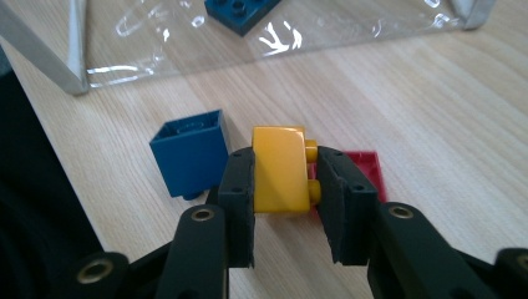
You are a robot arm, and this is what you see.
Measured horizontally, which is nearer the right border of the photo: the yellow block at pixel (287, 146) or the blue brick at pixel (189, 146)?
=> the yellow block
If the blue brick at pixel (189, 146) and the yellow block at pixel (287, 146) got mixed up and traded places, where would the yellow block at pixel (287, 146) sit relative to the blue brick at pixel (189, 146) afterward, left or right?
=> left
